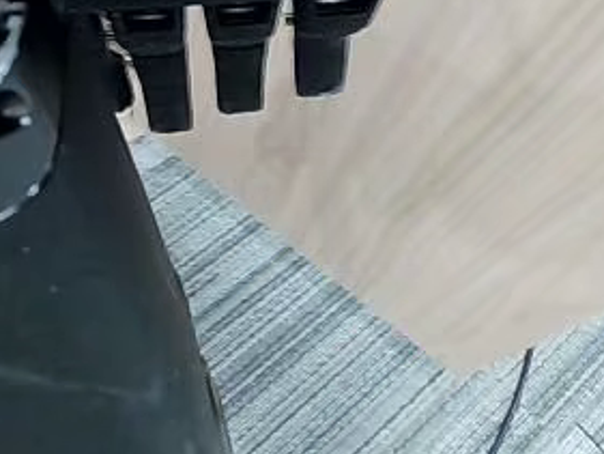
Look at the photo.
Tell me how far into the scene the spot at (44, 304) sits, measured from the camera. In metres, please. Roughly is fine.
Its depth is about 0.07 m.
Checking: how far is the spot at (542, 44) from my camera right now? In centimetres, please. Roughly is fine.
It's about 29 cm away.
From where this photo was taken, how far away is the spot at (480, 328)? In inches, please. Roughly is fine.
The depth is 19 in.
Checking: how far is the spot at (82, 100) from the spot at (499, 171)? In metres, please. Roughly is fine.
Close to 0.32 m.
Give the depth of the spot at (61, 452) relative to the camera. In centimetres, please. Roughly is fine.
Depth: 8 cm.
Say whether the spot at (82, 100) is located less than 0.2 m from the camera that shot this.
Yep.
